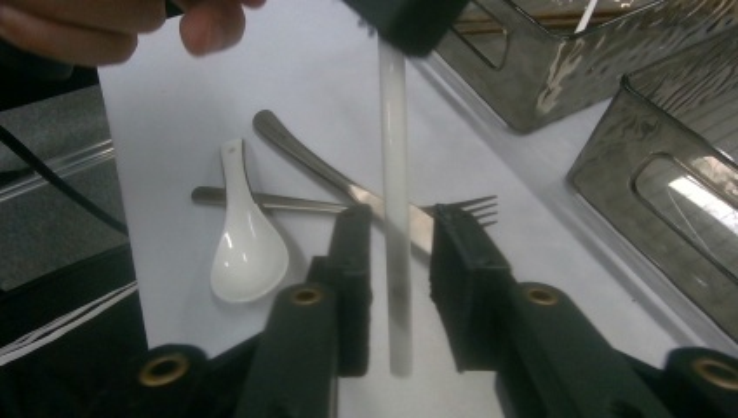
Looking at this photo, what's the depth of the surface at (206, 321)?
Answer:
0.205 m.
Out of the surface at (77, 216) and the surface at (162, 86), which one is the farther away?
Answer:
The surface at (77, 216).
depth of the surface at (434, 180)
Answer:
0.248 m.
